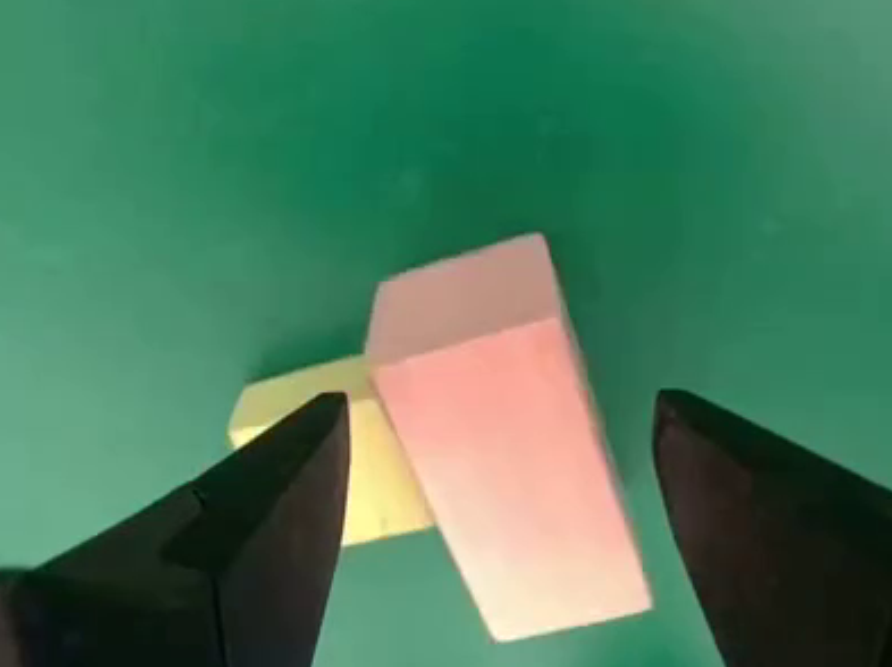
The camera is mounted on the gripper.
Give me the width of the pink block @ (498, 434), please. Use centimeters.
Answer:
Roughly 2.8 cm.
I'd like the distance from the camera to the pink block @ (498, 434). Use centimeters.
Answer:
10.5 cm from the camera.
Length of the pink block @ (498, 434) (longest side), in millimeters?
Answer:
Probably 66 mm.
